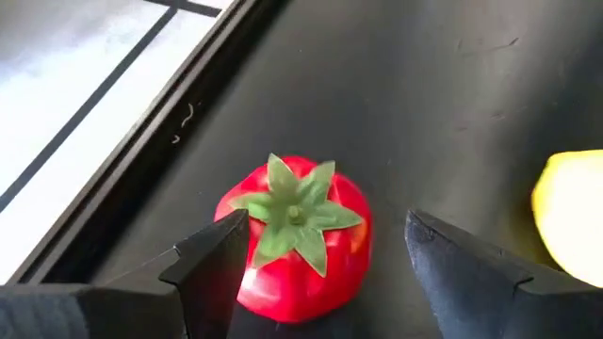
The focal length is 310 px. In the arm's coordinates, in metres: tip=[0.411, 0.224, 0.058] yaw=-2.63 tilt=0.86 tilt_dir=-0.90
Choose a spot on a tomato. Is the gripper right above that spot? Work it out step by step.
Tomato: pixel (294, 234)
Where the gripper would land: (332, 228)
Error right in the picture ≈ -0.014 m
Error up in the picture ≈ -0.001 m
Picture right, in the arm's axes = (cos(yaw), sin(yaw)) = (cos(-2.63), sin(-2.63)) = (-0.872, -0.490)
Picture up, in the arm's axes = (-sin(yaw), cos(yaw)) = (0.490, -0.872)
Move = error right * picture right + error up * picture up = -0.014 * (-0.872, -0.490) + (-0.001) * (0.490, -0.872) = (0.012, 0.008) m
New position = tip + move = (0.411, 0.224) + (0.012, 0.008) = (0.423, 0.232) m
Length of the move = sqrt(0.012^2 + 0.008^2) = 0.014 m
Lined up (within 0.02 m)? 0.014 < 0.02, so yes
